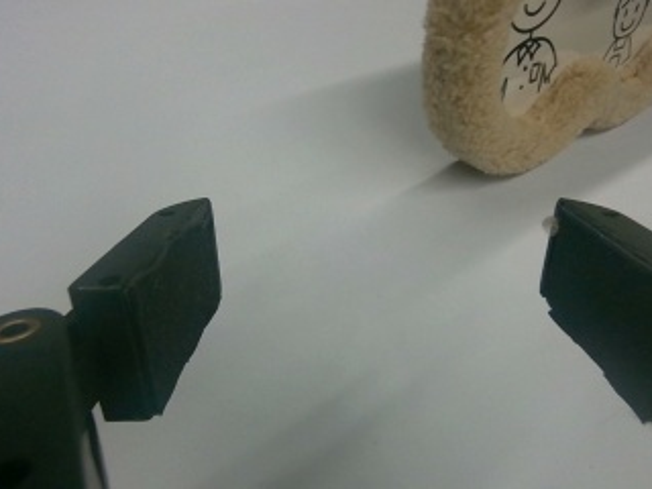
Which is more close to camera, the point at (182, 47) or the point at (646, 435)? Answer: The point at (646, 435) is closer to the camera.
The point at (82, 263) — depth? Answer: Roughly 163 mm from the viewpoint.
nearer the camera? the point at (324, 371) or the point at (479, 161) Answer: The point at (324, 371) is closer to the camera.
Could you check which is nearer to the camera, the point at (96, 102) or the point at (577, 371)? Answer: The point at (577, 371) is closer.
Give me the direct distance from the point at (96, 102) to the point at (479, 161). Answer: About 184 mm apart.
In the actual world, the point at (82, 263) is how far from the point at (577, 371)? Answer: ~184 mm
